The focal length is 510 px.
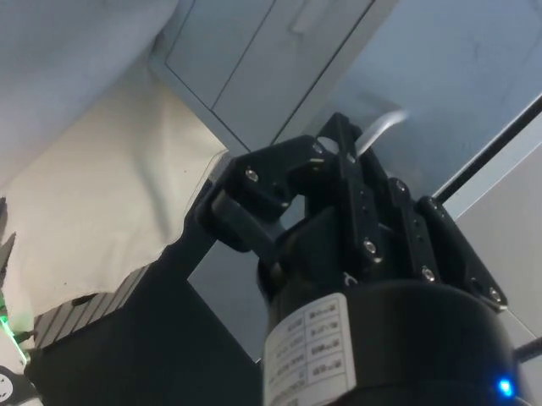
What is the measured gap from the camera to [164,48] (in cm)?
54.8

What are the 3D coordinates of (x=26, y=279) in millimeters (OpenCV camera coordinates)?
(-350, 96, 739)

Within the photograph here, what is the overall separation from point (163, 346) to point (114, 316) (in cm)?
12.8

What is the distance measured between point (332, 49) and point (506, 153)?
0.548ft

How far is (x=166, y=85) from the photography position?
0.616m

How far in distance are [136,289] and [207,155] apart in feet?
1.474

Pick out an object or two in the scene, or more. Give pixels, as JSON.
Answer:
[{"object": "white handle", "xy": [384, 126]}]

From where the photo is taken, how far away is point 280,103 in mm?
488

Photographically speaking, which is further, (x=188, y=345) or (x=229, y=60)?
(x=188, y=345)

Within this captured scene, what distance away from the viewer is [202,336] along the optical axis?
3.932 ft

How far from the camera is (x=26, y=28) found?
16.58 inches

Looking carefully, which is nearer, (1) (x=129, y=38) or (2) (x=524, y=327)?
(1) (x=129, y=38)

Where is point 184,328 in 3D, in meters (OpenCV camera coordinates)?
(-0.205, 0.270, 1.196)

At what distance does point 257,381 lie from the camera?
1.200 metres

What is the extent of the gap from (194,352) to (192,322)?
6.8 cm

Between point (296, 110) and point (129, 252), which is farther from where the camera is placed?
point (129, 252)

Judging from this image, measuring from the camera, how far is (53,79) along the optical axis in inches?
18.70

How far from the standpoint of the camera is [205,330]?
1206mm
